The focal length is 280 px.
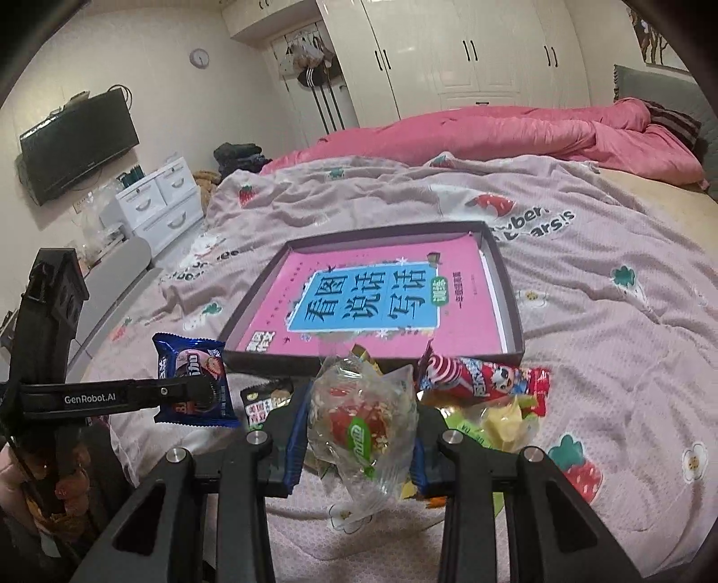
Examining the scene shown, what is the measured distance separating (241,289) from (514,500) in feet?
1.397

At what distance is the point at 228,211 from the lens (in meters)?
0.698

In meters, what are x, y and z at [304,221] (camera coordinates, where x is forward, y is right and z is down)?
(0.527, -0.103, -0.186)

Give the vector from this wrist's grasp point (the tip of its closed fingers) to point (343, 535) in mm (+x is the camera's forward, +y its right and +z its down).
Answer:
(15, -9, 116)

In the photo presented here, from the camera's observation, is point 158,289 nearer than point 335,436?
No

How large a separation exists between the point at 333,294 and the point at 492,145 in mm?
642

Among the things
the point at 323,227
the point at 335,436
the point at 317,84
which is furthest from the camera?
the point at 317,84

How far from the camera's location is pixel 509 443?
14.3 cm

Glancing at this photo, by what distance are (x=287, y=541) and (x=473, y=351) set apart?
8.72 inches

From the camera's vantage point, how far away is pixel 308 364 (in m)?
0.242

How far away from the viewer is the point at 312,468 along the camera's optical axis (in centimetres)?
19.0

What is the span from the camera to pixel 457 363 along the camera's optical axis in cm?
18.0

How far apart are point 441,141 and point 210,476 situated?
809 millimetres

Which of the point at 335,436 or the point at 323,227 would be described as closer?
the point at 335,436

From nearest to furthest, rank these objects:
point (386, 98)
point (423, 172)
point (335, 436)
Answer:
point (335, 436)
point (423, 172)
point (386, 98)

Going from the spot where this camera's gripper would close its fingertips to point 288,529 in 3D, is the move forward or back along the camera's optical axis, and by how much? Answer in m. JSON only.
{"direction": "forward", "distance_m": 0.025}

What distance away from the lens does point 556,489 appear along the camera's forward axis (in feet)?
0.162

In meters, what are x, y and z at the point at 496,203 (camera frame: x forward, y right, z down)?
(0.361, 0.218, -0.171)

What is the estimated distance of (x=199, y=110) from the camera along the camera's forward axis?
1.567m

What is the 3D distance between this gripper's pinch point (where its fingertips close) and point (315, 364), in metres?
0.116

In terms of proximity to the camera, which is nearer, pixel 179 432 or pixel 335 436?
pixel 335 436

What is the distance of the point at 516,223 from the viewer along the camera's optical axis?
345mm

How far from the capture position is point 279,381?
0.833 feet

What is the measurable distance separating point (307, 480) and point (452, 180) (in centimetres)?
53.1

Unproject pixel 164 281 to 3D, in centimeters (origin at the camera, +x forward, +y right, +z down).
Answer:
(48.2, -40.6, -6.8)

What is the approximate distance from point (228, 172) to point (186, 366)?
2.200 m

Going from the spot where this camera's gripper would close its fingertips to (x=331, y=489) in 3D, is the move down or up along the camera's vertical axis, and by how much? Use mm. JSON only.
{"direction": "down", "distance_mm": 94}
